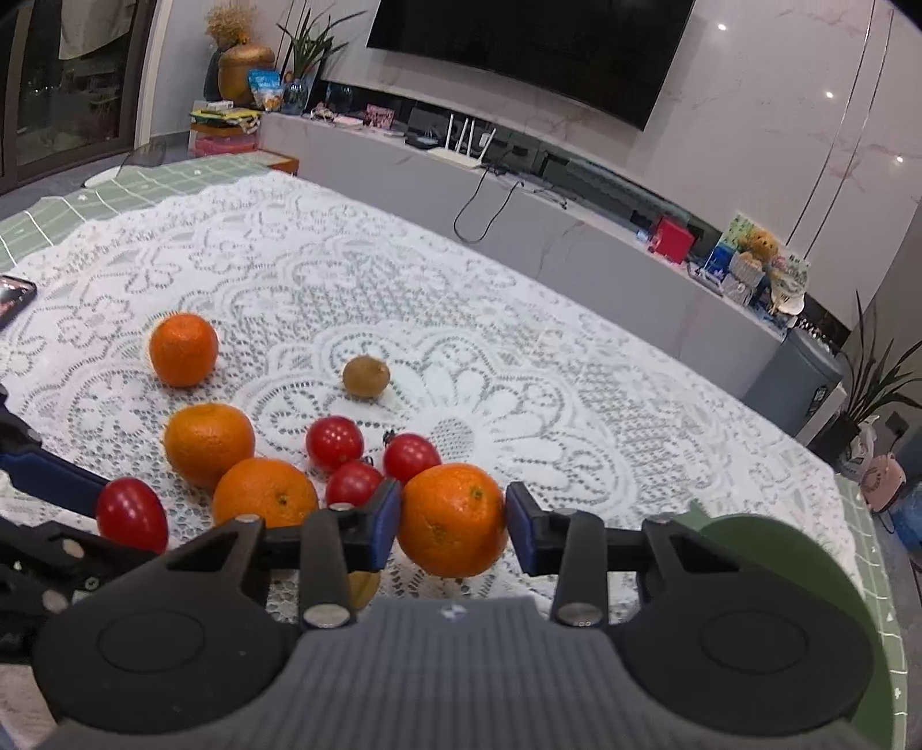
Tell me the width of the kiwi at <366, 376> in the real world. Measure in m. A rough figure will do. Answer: 0.03 m.
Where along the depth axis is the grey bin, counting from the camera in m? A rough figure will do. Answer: 1.03 m.
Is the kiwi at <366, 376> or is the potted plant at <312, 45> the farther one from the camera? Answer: The potted plant.
